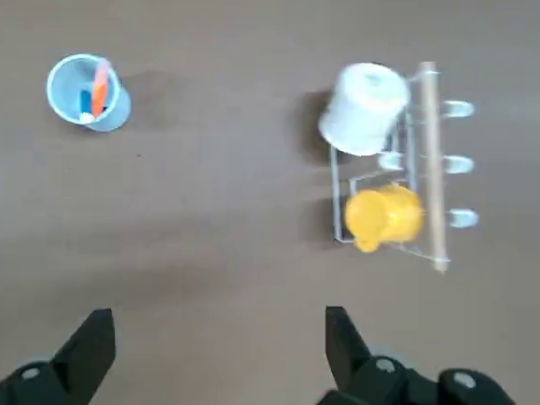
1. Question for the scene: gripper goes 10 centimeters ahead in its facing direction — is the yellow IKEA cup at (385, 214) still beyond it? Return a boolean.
true
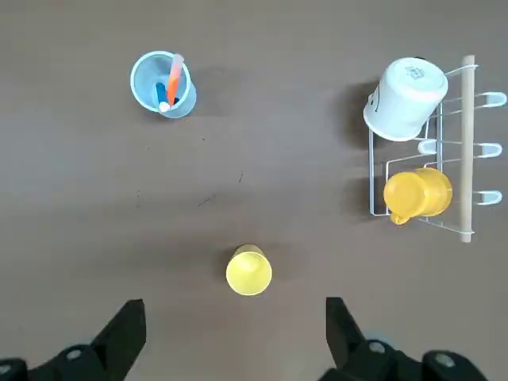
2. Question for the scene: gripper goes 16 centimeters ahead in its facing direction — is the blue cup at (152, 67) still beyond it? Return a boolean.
true
